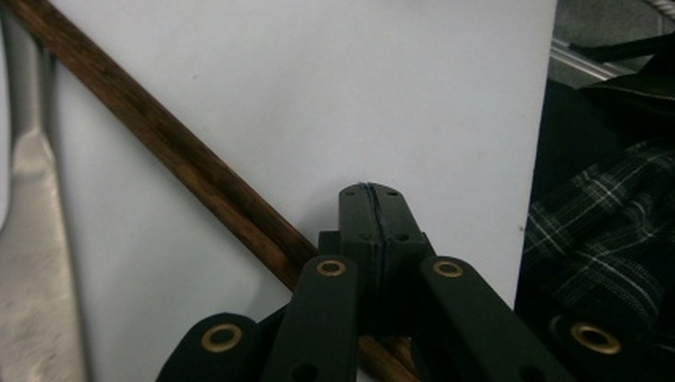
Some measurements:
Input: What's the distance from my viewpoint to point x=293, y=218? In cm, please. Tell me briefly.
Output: About 11.3 centimetres from the camera.
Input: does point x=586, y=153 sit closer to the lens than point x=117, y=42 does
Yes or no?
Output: no
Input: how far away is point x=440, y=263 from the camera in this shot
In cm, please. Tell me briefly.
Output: Looks like 7.3 centimetres.
